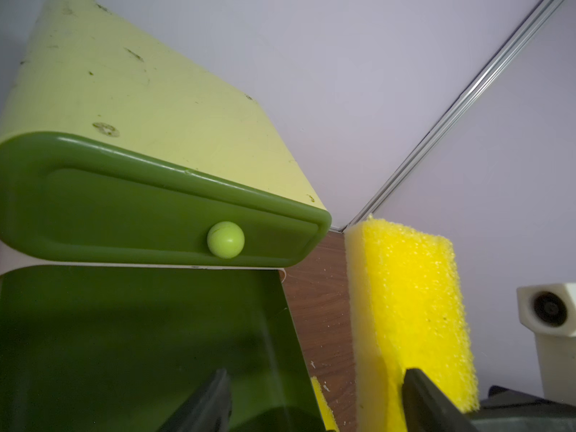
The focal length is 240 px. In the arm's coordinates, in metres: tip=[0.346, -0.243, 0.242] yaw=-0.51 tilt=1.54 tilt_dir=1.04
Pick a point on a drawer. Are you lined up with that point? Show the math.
Drawer: pixel (118, 337)
Going straight down, the gripper lands at: (314, 366)
Offset right in the picture ~ -0.093 m
Offset up in the picture ~ 0.097 m
Picture right, in the arm's axes = (cos(yaw), sin(yaw)) = (cos(-0.51), sin(-0.51)) = (0.873, -0.488)
Picture up, in the arm's axes = (-sin(yaw), cos(yaw)) = (0.488, 0.873)
Move = offset right * picture right + offset up * picture up = -0.093 * (0.873, -0.488) + 0.097 * (0.488, 0.873) = (-0.034, 0.130) m
Target = tip + move = (0.346, -0.243) + (-0.034, 0.130) = (0.312, -0.113) m
Distance to move = sqrt((-0.034)**2 + 0.130**2) = 0.134 m
Lined up (within 0.02 m)? 0.134 >= 0.02, so no
